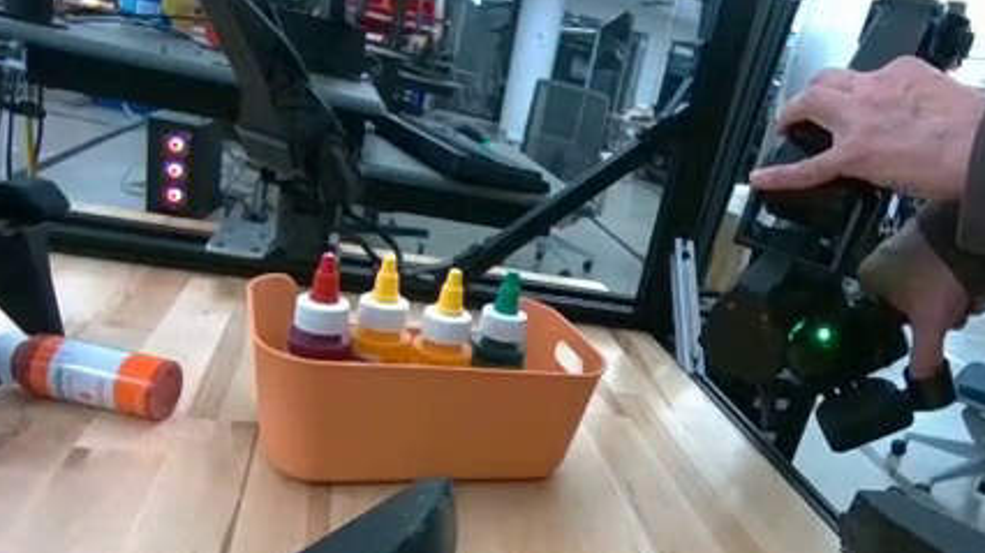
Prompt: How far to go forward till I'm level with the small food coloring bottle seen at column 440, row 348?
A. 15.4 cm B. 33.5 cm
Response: B. 33.5 cm

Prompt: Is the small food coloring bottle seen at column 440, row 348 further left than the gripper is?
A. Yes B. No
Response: A. Yes

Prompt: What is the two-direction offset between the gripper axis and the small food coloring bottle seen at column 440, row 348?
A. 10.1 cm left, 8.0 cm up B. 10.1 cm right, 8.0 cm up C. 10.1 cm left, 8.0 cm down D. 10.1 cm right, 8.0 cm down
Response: C. 10.1 cm left, 8.0 cm down

